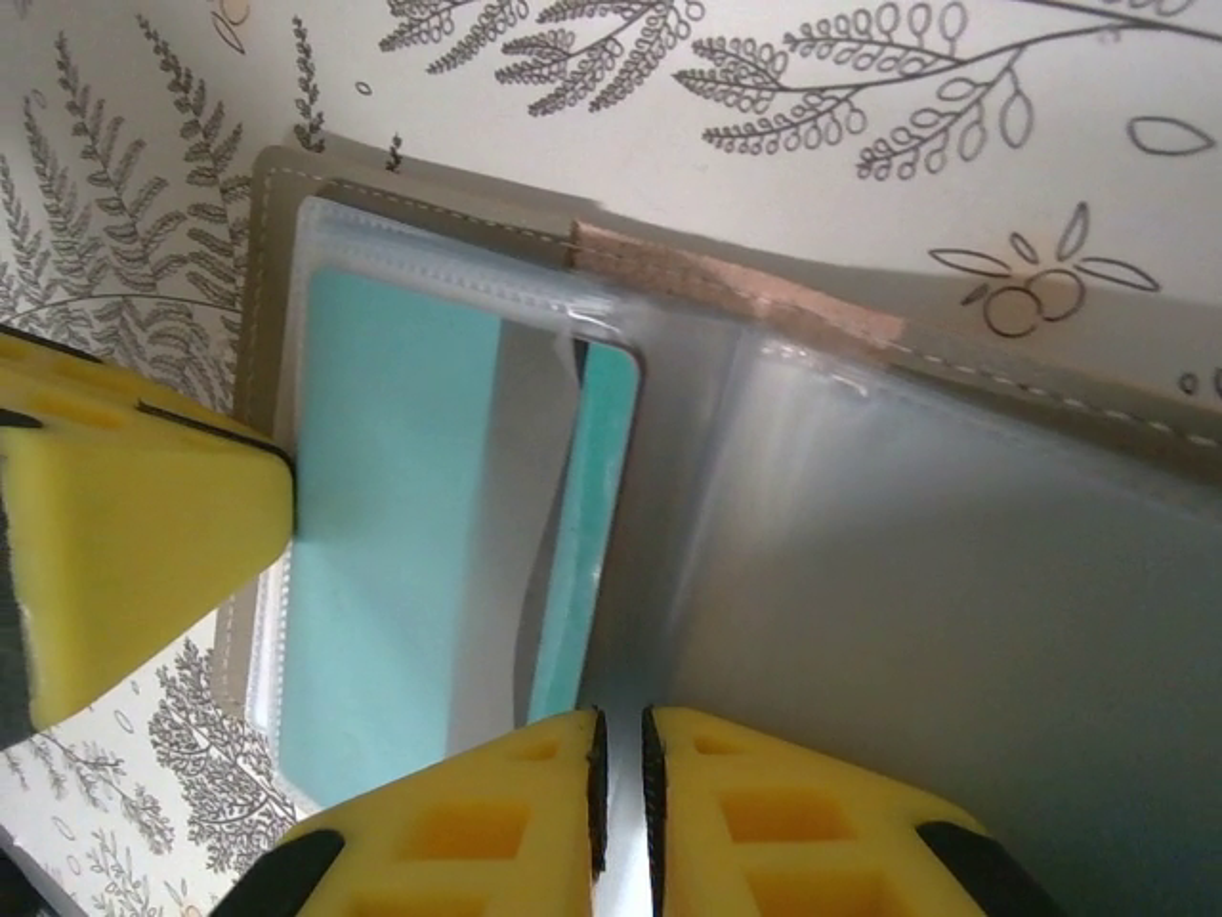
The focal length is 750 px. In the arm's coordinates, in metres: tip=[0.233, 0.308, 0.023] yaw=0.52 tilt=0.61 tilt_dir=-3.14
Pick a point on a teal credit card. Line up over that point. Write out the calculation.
Teal credit card: at (464, 430)
Spot straight below the gripper: (628, 740)
Gap right in the image ≈ -0.021 m
Gap up in the image ≈ 0.038 m
Image right, in the arm's axes = (cos(yaw), sin(yaw)) = (cos(0.52), sin(0.52)) = (0.868, 0.497)
Image up, in the arm's axes = (-sin(yaw), cos(yaw)) = (-0.497, 0.868)
Move = gap right × image right + gap up × image up = -0.021 × (0.868, 0.497) + 0.038 × (-0.497, 0.868) = (-0.037, 0.023) m
New position = tip + move = (0.233, 0.308) + (-0.037, 0.023) = (0.196, 0.331) m
Length of the move = √((-0.037)² + 0.023²) = 0.044 m
Already lined up (within 0.02 m)? 0.044 ≥ 0.02, so no
